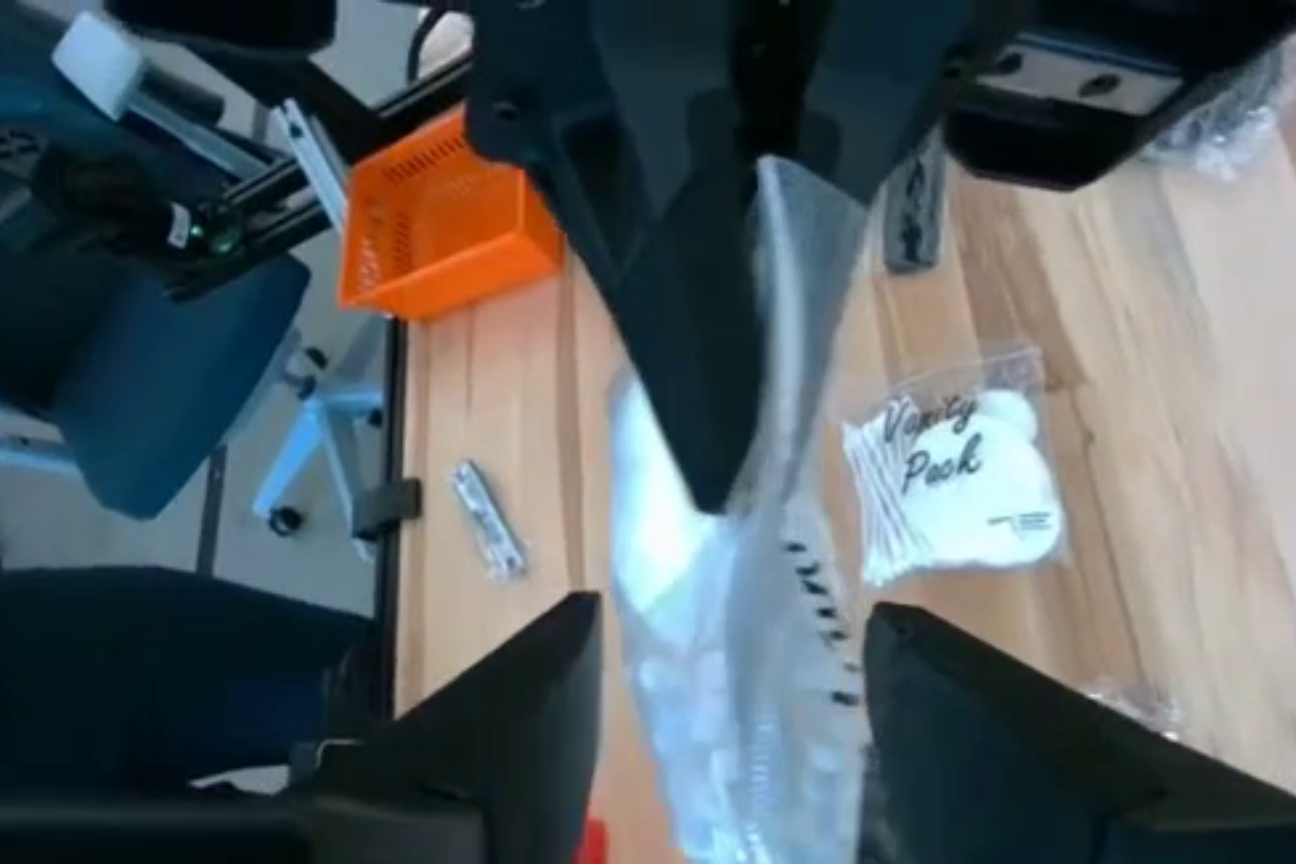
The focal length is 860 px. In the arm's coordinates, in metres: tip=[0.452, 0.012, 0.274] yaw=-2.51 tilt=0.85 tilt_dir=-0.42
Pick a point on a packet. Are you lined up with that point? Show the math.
Packet: at (730, 610)
Spot straight below the gripper: (739, 628)
Gap right in the picture ≈ -0.001 m
Gap up in the picture ≈ 0.002 m
Picture right, in the arm's axes = (cos(yaw), sin(yaw)) = (cos(-2.51), sin(-2.51)) = (-0.807, -0.590)
Picture up, in the arm's axes = (-sin(yaw), cos(yaw)) = (0.590, -0.807)
Move = gap right × picture right + gap up × picture up = -0.001 × (-0.807, -0.590) + 0.002 × (0.590, -0.807) = (0.002, -0.001) m
New position = tip + move = (0.452, 0.012) + (0.002, -0.001) = (0.454, 0.011) m
Distance to move = √(0.002² + (-0.001)²) = 0.002 m
Lined up (within 0.02 m)? 0.002 < 0.02, so yes
